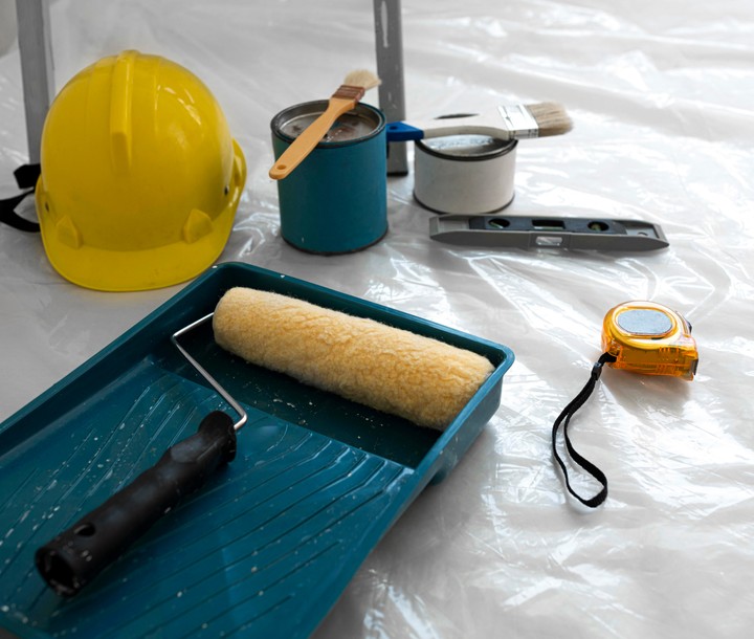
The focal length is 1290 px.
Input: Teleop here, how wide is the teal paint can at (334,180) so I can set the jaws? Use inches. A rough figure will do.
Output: 4
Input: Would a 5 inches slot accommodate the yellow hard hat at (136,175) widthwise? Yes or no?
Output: No
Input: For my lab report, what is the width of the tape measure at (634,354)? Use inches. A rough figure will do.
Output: 3
